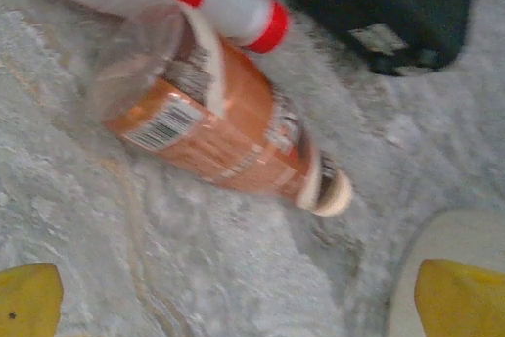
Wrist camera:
Prompt: Bucketing x into two bins where bin 0 is the left half, which does the cream cap located at (335, 196) fall in, column 1 or column 0?
[A] column 1
[B] column 0
Response: [A] column 1

Prompt: Suppose you stand behind the camera facing the same way. Which shoulder, left or right, is the cream cap located at (335, 196) farther from?
[A] left
[B] right
Response: [A] left

